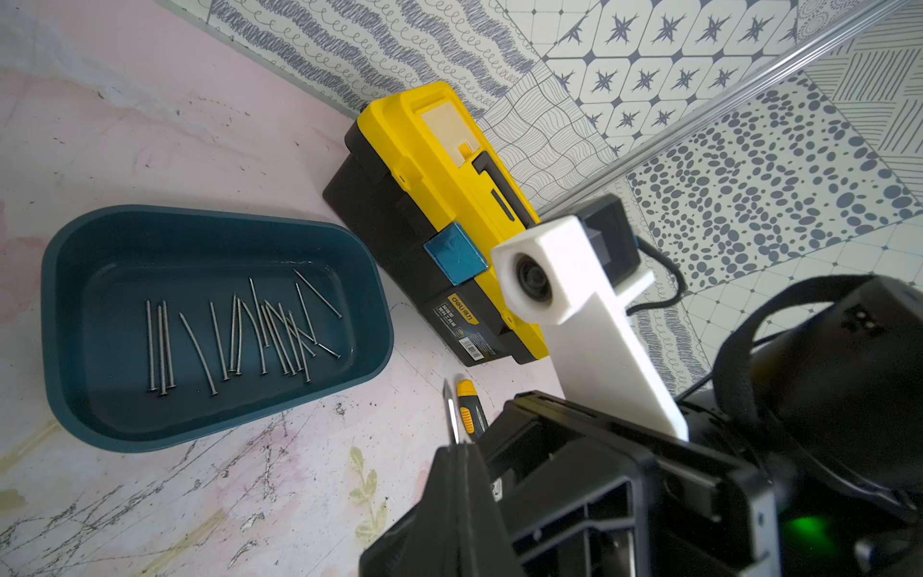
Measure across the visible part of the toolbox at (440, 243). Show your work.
True span ~ 21.5 cm
Edge pixels: (396, 281), (514, 182)
Span in pixels = sqrt((514 - 396)**2 + (281 - 182)**2) = 154 px
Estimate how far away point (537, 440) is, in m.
0.136
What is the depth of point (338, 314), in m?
0.391
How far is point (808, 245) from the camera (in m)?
0.576
